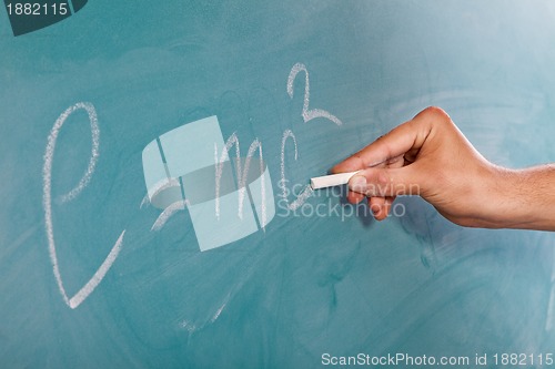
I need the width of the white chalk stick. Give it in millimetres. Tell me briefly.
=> Approximately 8 mm.
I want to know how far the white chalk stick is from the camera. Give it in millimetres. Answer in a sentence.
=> I'd say 632 mm.
